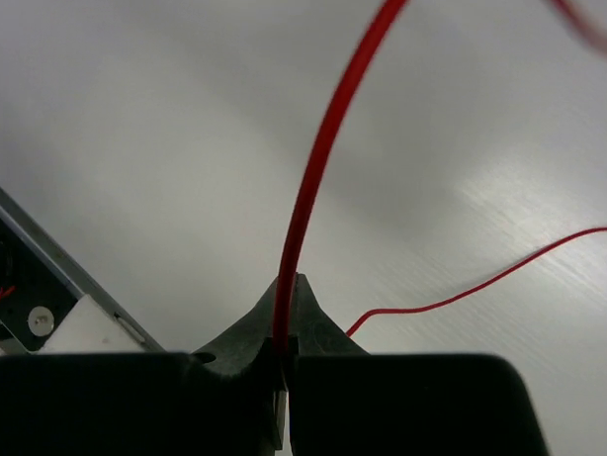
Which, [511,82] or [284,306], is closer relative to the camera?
[284,306]

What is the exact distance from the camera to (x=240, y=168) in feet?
1.15

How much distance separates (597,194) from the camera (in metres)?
0.29

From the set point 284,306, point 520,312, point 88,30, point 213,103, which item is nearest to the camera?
point 284,306

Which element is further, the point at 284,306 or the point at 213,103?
the point at 213,103

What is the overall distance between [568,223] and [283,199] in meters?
0.23

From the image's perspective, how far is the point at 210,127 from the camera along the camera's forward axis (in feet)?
1.18

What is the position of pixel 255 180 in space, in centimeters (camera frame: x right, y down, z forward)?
(-4.3, -4.2, 34.8)

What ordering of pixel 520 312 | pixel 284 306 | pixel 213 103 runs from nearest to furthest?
pixel 284 306 < pixel 520 312 < pixel 213 103

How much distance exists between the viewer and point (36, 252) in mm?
389

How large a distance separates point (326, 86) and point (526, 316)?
0.808 feet

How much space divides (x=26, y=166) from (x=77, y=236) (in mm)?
97

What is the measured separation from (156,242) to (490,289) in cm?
29.2

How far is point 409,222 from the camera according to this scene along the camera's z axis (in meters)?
0.32

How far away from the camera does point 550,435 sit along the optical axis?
0.944 feet

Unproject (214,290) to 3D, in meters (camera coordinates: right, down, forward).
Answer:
(-0.080, 0.056, 0.350)

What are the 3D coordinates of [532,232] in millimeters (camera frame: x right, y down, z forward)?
(176, 4, 298)

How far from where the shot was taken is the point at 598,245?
0.944 feet

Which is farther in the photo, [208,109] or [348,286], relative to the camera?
[208,109]

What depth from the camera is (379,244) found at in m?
0.32

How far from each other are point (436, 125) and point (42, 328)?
1.358ft

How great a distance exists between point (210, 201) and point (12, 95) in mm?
253

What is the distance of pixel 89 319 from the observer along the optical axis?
0.37 meters
